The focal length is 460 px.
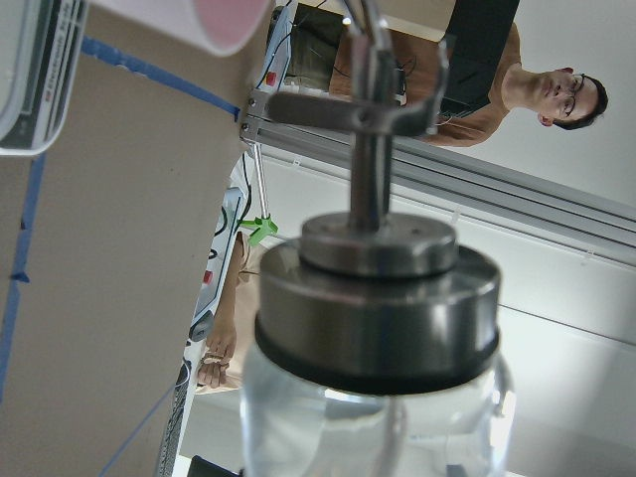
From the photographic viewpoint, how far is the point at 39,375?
29.7 cm

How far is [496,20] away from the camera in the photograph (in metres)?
1.15

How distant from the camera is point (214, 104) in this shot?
1.567 feet

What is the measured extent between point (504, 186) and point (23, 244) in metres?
0.53

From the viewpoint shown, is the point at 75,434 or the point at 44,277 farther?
the point at 75,434

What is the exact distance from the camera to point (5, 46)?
0.467 ft

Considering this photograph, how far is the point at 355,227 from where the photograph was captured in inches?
7.35

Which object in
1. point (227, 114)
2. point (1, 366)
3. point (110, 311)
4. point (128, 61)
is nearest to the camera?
point (1, 366)

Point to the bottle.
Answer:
[373, 417]

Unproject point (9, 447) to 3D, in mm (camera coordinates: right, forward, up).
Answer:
(-194, 287, -132)

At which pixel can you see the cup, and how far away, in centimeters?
[214, 19], 8.1 centimeters

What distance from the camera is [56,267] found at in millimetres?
279

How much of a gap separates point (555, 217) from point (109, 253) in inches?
20.43

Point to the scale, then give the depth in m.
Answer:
[30,70], 0.180 m

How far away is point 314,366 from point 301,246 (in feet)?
0.16

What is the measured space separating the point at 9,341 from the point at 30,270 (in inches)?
1.61

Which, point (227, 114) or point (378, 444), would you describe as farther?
point (227, 114)

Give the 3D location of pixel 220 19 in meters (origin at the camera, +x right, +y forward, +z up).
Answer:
(-0.018, 0.084, 0.040)

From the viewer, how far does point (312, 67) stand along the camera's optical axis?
1.62 metres

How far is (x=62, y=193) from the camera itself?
0.858ft
